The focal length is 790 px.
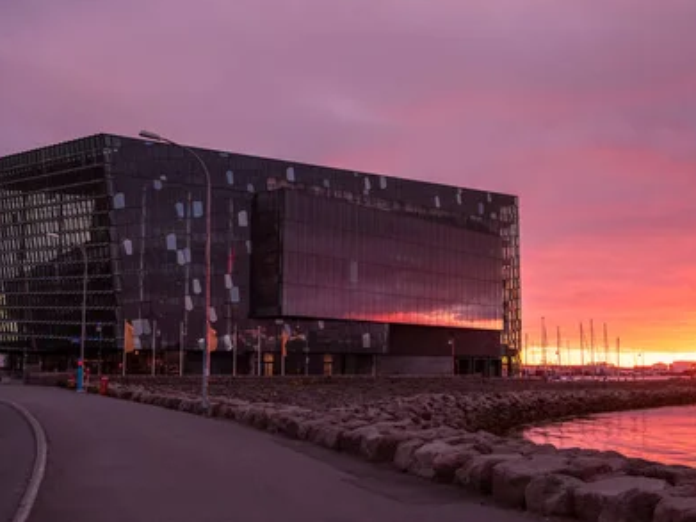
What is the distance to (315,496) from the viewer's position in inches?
417

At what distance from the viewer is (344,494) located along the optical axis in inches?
423

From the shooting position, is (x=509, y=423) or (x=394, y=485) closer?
(x=394, y=485)

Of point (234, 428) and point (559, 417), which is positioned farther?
point (559, 417)

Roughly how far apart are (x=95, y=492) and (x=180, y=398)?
22694 mm

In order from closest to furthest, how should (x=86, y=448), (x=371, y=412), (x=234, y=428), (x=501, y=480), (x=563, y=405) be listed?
(x=501, y=480), (x=86, y=448), (x=234, y=428), (x=371, y=412), (x=563, y=405)

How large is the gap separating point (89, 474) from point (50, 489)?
4.50 feet

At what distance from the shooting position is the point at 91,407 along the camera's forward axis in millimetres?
31617

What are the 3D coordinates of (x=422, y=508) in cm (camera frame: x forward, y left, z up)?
(961, -93, -308)

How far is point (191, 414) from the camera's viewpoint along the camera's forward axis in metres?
28.3

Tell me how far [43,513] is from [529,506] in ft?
18.9

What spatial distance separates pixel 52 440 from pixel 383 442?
8.47m

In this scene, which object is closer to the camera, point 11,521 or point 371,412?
point 11,521

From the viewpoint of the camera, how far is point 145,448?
16.6 m

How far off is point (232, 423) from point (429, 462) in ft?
43.1

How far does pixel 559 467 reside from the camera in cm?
1003

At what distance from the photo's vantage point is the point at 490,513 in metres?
9.12

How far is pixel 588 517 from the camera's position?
8.25 meters

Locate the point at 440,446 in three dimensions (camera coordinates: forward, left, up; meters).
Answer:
(12.54, -1.50, -3.01)

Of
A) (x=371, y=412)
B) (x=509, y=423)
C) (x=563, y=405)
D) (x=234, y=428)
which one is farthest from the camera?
(x=563, y=405)

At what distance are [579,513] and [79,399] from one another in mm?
33409

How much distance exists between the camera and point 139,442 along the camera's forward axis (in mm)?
17698

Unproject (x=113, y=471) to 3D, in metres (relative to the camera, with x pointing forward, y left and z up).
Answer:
(13.11, 3.84, -3.46)
